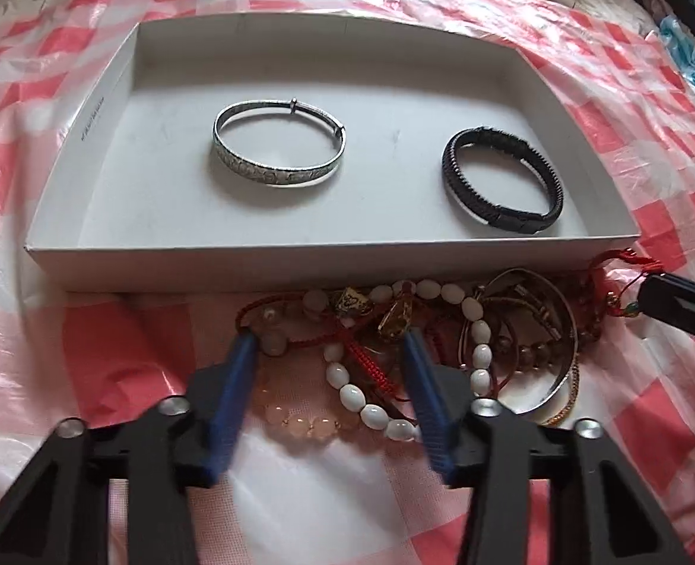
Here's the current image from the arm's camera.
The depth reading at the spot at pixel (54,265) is 0.104 meters.
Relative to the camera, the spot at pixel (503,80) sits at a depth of 0.249 meters.
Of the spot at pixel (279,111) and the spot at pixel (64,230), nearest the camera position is the spot at pixel (64,230).
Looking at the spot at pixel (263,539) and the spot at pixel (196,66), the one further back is the spot at pixel (196,66).
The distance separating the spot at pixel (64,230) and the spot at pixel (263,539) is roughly 0.142 meters.
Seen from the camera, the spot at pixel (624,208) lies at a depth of 0.165 meters.
